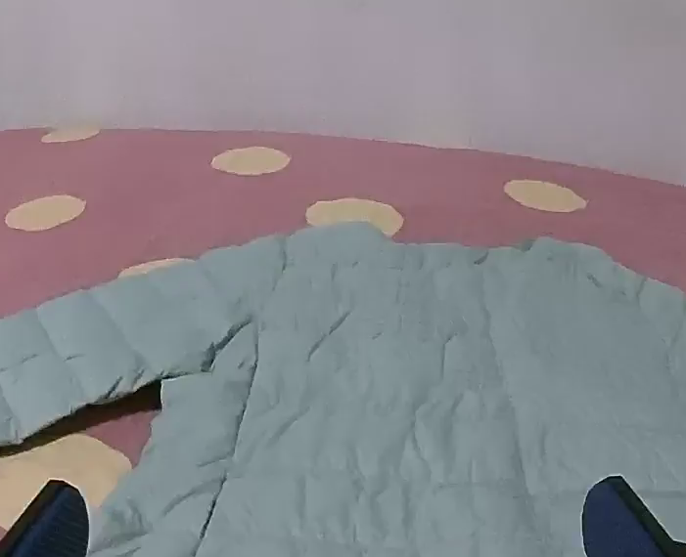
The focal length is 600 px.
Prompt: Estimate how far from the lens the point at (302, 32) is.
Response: 902 millimetres

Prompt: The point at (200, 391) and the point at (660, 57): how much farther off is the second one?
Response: 424 millimetres

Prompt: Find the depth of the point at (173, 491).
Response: 310 millimetres

